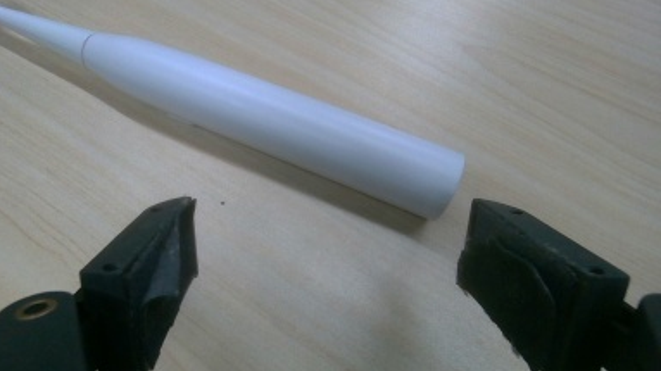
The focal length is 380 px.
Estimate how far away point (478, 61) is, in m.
0.191
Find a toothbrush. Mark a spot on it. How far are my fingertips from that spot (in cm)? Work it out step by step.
Where the fingertips would meet: pixel (323, 221), depth ~ 11.2 cm
Toothbrush: pixel (264, 118), depth ~ 14.0 cm
Forward = object depth - fingertip depth = 14.0 - 11.2 = 2.8 cm
Right of the fingertips ~ -2.0 cm
Down from the fingertips ~ -3.7 cm
Distance = sqrt(forward**2 + right**2 + down**2) = sqrt(2.8**2 + (-2.0)**2 + (-3.7)**2) = 5.1 cm
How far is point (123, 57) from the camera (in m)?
0.147
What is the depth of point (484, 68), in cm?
18.9
